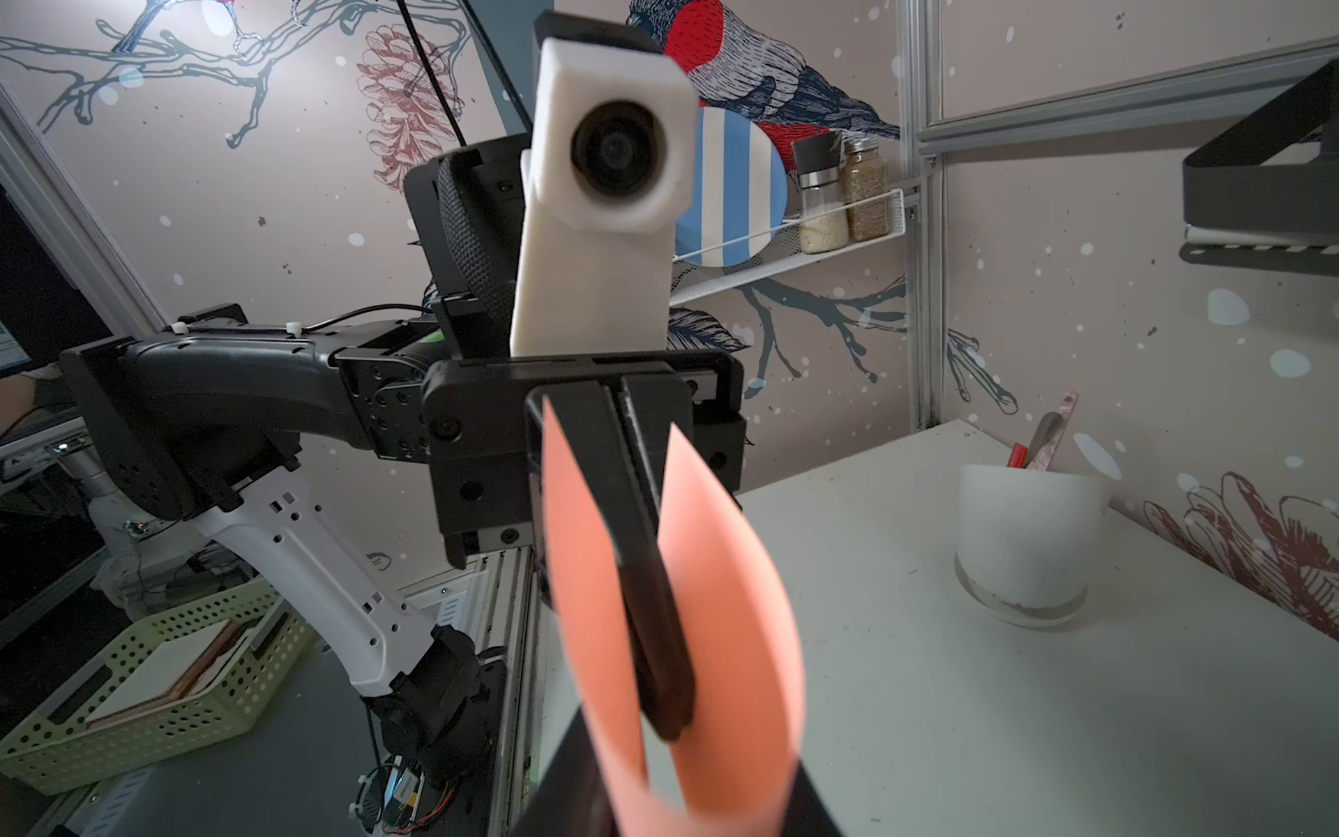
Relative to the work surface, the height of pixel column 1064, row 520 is 131 mm.
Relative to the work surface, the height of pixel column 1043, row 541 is 108 mm.
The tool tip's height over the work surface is 371 mm.
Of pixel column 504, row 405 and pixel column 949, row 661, pixel column 949, row 661 is lower.
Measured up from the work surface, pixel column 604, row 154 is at 462 mm.
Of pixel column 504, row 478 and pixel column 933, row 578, pixel column 933, row 578 is lower.
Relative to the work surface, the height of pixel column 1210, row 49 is 432 mm.
